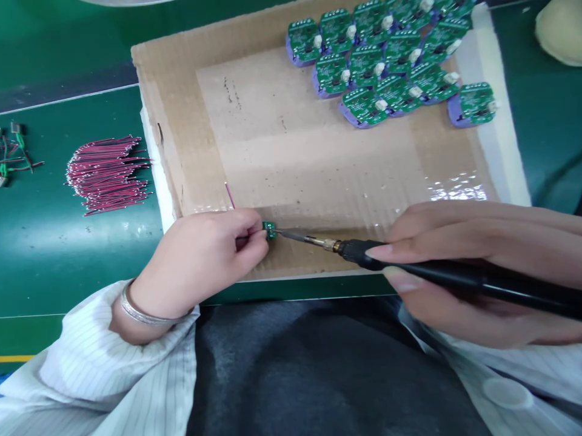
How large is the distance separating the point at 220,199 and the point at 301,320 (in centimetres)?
18.9

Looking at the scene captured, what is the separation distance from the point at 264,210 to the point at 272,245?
51 millimetres

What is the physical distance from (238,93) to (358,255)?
0.23 metres

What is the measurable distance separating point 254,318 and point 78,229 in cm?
24.7

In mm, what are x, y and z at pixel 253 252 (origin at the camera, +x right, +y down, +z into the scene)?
(-29, 37, 151)

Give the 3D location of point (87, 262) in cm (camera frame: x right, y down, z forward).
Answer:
(-24.9, 7.7, 17.4)

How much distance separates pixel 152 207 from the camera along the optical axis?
18.6 cm

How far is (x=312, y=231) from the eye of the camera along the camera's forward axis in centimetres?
21.4

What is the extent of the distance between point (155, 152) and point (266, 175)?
0.435 feet

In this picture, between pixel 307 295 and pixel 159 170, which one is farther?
pixel 307 295

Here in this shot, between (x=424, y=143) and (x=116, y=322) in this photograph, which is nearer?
(x=116, y=322)

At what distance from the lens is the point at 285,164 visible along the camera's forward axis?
207 mm

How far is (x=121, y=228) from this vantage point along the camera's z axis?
0.18 m

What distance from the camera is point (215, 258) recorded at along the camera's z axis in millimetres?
119

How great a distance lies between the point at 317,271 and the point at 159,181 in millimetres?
217

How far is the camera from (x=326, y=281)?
235 millimetres

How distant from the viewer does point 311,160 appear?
0.697ft

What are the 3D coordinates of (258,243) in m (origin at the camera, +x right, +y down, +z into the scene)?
(-0.027, 0.029, 0.161)

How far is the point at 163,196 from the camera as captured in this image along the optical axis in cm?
18.3

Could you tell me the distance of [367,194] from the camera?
0.23m
